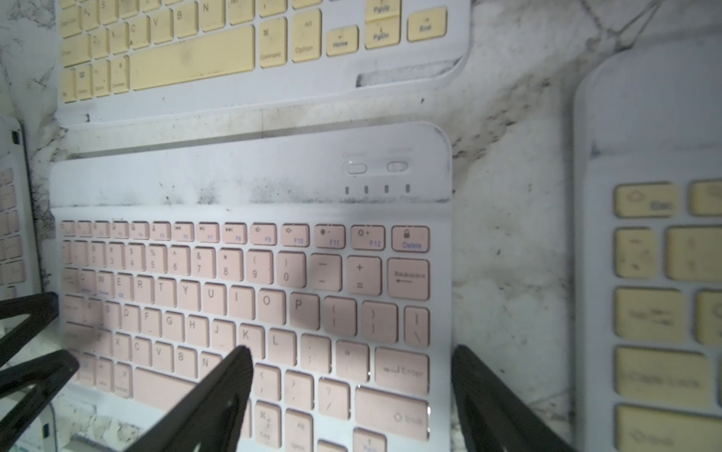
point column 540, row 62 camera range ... 0.084 meters
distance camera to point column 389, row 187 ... 0.103 meters
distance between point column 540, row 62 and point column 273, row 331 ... 0.147 meters
